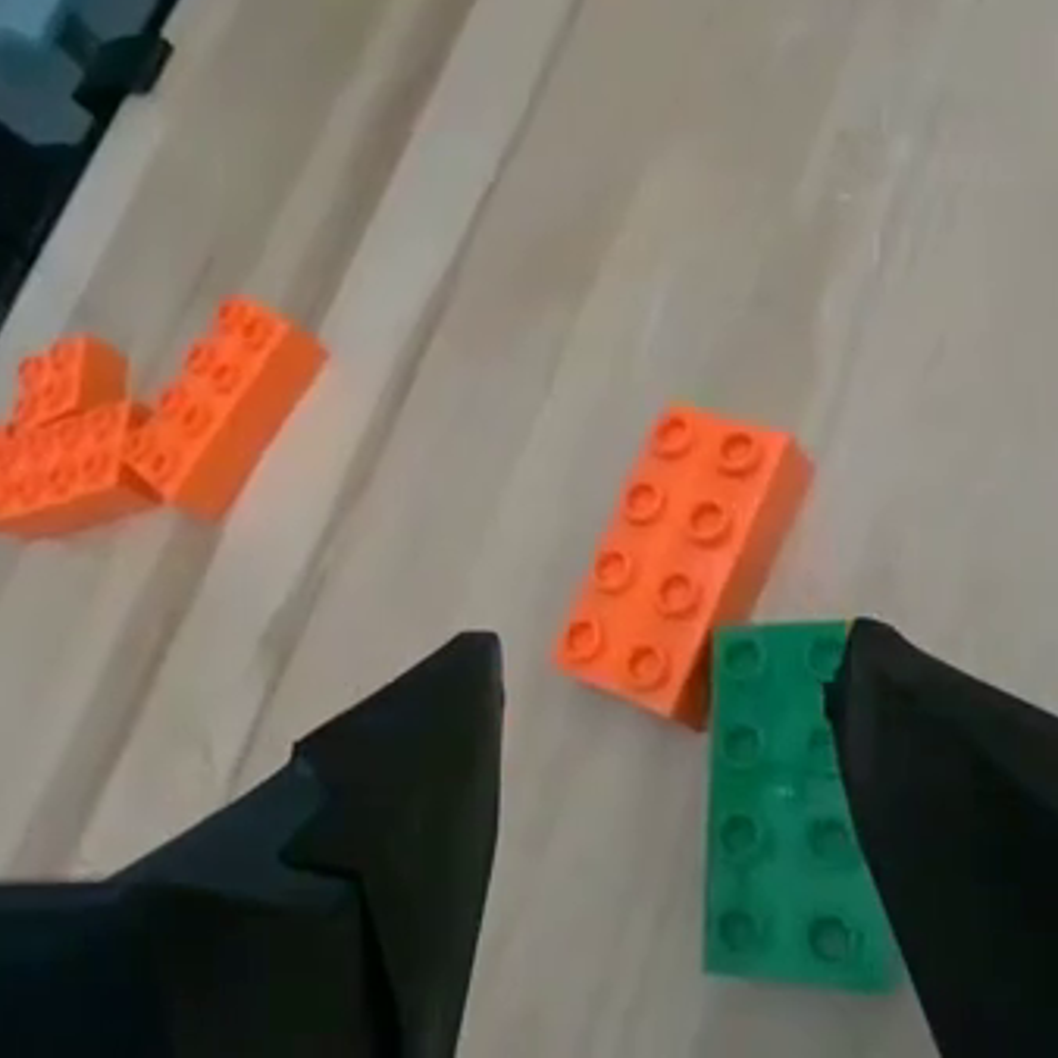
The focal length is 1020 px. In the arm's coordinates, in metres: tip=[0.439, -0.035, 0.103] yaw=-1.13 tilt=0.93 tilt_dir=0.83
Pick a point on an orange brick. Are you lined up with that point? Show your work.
Orange brick: pixel (680, 552)
Going straight down, the gripper lands at: (875, 823)
Offset right in the picture ≈ -0.029 m
Offset up in the picture ≈ 0.053 m
Picture right, in the arm's axes = (cos(yaw), sin(yaw)) = (cos(-1.13), sin(-1.13)) = (0.427, -0.904)
Picture up, in the arm's axes = (-sin(yaw), cos(yaw)) = (0.904, 0.427)
Move = offset right · picture right + offset up · picture up = -0.029 · (0.427, -0.904) + 0.053 · (0.904, 0.427) = (0.036, 0.049) m
Goal = tip + move = (0.439, -0.035) + (0.036, 0.049) = (0.475, 0.014) m
Distance to move = √(0.036² + 0.049²) = 0.061 m
Lined up (within 0.02 m)? 0.061 ≥ 0.02, so no
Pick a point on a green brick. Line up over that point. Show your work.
Green brick: pixel (787, 799)
Going straight down, the gripper lands at: (875, 823)
Offset right in the picture ≈ -0.011 m
Offset up in the picture ≈ 0.002 m
Picture right, in the arm's axes = (cos(yaw), sin(yaw)) = (cos(-1.13), sin(-1.13)) = (0.427, -0.904)
Picture up, in the arm's axes = (-sin(yaw), cos(yaw)) = (0.904, 0.427)
Move = offset right · picture right + offset up · picture up = -0.011 · (0.427, -0.904) + 0.002 · (0.904, 0.427) = (-0.003, 0.011) m
Goal = tip + move = (0.439, -0.035) + (-0.003, 0.011) = (0.436, -0.024) m
Distance to move = √((-0.003)² + 0.011²) = 0.011 m
Lined up before moving (within 0.02 m)? 0.011 < 0.02, so yes
